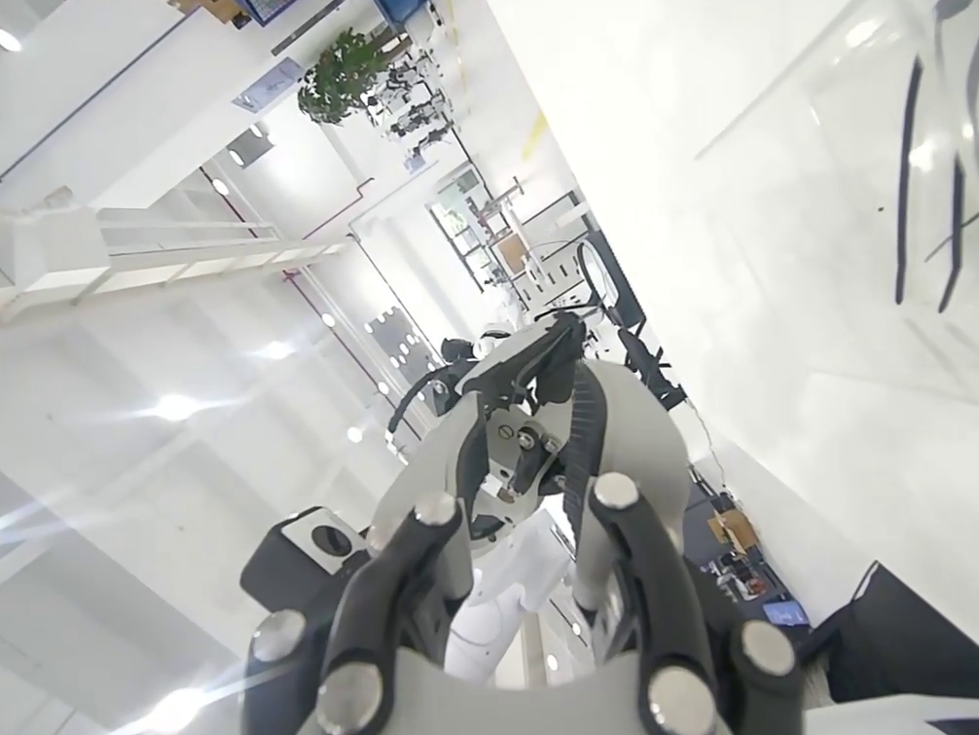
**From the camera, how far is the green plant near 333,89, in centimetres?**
474.6 centimetres.

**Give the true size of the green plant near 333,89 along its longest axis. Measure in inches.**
42.1 inches.

